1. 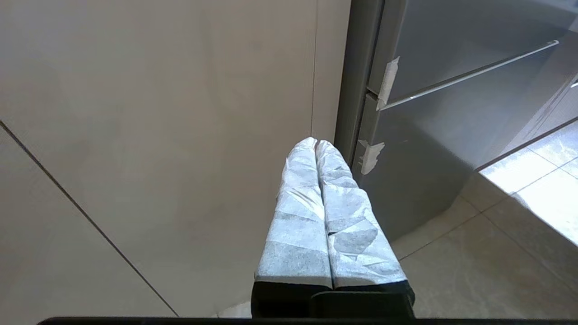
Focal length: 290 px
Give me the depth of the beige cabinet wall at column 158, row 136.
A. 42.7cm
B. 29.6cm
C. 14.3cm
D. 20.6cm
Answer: A
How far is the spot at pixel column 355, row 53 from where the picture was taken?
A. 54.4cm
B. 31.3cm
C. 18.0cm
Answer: A
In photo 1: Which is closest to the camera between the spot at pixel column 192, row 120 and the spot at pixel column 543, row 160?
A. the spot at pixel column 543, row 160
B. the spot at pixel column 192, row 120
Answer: B
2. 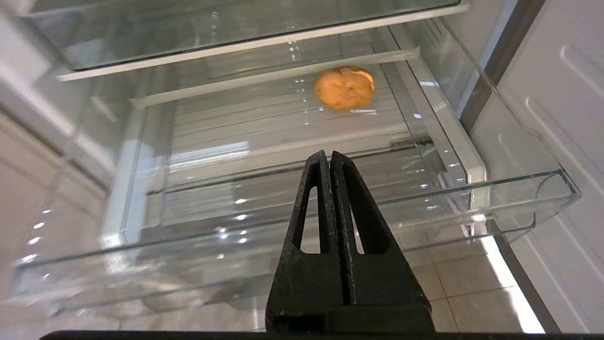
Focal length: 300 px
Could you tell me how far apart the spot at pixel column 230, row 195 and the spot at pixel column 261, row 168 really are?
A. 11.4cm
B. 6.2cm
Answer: B
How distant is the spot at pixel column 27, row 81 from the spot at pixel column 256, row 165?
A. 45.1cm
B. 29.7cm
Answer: B
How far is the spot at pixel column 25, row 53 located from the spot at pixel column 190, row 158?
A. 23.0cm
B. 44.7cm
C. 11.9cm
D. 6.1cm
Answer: A
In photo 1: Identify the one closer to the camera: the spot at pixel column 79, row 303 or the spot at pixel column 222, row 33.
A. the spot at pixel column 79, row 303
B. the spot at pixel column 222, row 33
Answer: B
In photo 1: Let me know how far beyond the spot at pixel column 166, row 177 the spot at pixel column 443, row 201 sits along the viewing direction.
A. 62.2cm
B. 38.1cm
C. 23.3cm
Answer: A
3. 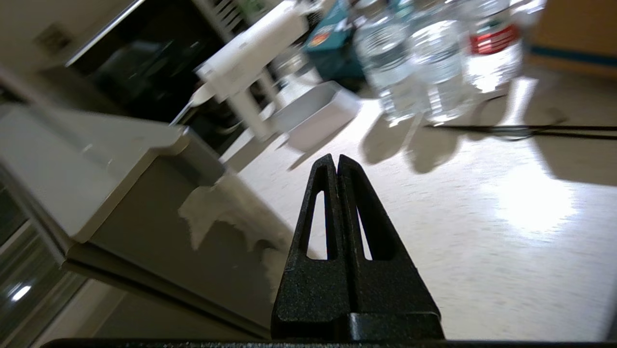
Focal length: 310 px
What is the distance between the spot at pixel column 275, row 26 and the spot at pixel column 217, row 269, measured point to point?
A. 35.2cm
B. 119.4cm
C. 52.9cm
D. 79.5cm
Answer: C
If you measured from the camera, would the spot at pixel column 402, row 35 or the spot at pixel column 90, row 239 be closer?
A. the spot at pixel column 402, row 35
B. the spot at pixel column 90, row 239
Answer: B
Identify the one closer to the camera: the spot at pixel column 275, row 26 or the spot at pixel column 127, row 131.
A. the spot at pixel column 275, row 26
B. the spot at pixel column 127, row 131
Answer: B
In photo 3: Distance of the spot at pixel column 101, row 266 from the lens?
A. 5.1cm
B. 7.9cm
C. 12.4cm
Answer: C
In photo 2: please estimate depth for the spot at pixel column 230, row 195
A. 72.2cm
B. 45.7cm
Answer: B
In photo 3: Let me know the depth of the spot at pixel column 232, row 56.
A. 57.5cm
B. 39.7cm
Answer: A
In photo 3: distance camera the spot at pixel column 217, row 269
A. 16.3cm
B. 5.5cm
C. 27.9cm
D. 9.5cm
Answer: A
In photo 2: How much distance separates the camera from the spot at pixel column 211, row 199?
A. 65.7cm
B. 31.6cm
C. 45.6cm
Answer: C
